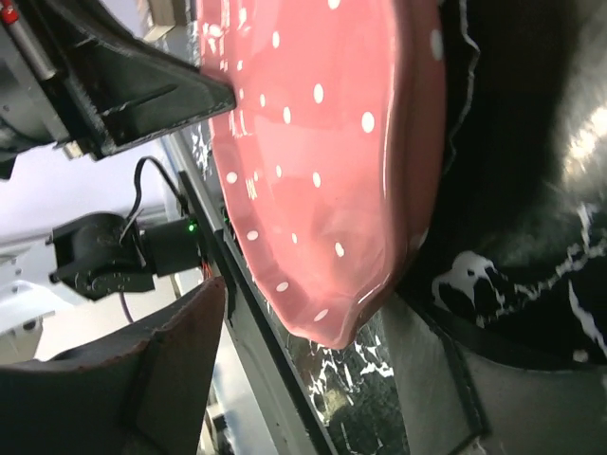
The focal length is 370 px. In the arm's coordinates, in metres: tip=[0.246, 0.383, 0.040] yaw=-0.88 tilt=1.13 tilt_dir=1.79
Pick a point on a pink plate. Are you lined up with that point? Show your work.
Pink plate: pixel (327, 151)
Going straight down, the gripper lands at: (345, 267)
Offset right in the image ≈ -0.014 m
Offset up in the image ≈ 0.047 m
Image right, in the arm's axes = (cos(yaw), sin(yaw)) = (cos(-0.88), sin(-0.88)) = (0.637, -0.771)
Image up, in the arm's axes = (-sin(yaw), cos(yaw)) = (0.771, 0.637)
Move = offset right · image right + offset up · image up = -0.014 · (0.637, -0.771) + 0.047 · (0.771, 0.637) = (0.027, 0.041) m
Target = tip + move = (0.246, 0.383) + (0.027, 0.041) = (0.273, 0.424) m
Distance to move = √(0.027² + 0.041²) = 0.049 m
Lined up (within 0.02 m)? 0.049 ≥ 0.02, so no
